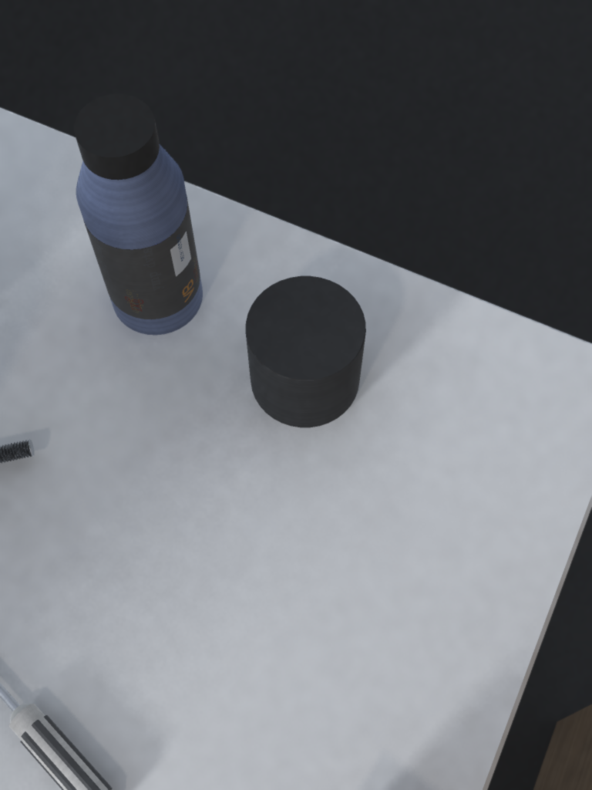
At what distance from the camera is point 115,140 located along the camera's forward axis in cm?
35.7

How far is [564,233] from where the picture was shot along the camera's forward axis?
1484 millimetres

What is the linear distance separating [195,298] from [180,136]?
3.869 feet

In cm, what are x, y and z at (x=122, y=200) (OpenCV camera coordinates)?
(-6.7, -7.5, 37.3)

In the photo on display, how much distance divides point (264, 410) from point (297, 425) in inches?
0.65

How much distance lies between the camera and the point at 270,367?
398 millimetres

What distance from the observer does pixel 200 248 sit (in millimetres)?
481

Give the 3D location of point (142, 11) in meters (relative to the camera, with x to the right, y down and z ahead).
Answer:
(-0.267, -0.664, 1.683)

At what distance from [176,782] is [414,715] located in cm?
9.7

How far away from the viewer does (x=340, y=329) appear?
15.96 inches

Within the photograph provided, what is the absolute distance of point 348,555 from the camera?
0.414 m

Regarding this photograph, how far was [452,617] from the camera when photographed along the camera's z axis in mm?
402

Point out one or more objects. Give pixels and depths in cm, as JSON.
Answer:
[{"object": "bottle", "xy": [136, 216], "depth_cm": 37.9}]

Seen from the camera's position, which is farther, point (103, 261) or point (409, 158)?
point (409, 158)

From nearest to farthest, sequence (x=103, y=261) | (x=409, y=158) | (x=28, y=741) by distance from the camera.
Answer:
1. (x=28, y=741)
2. (x=103, y=261)
3. (x=409, y=158)

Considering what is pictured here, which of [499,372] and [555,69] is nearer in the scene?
[499,372]

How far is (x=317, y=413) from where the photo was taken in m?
0.426

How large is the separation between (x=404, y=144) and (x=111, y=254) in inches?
48.48
